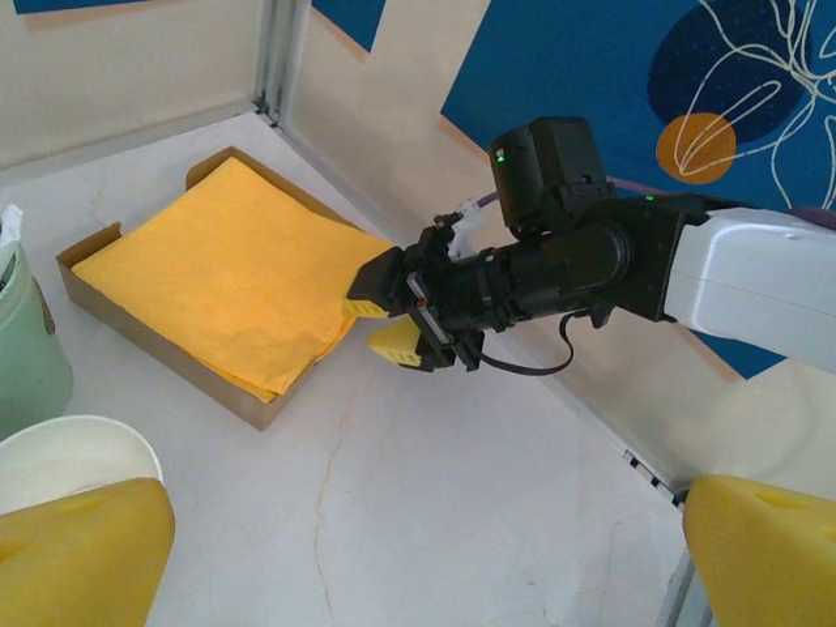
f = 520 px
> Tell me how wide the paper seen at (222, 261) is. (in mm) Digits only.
200
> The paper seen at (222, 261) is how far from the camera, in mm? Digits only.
467
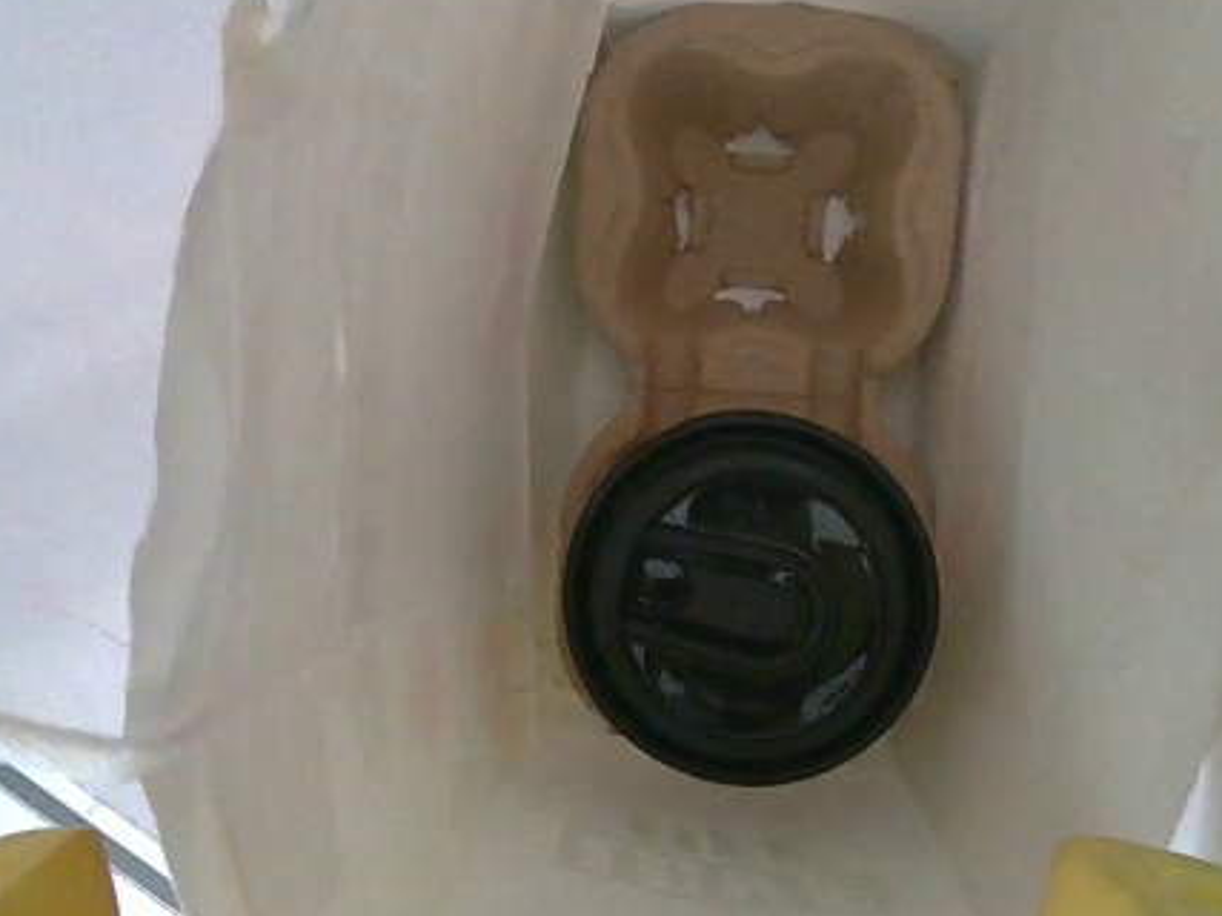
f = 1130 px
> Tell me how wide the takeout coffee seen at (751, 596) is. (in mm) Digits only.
87
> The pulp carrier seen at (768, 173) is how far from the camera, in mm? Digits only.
354
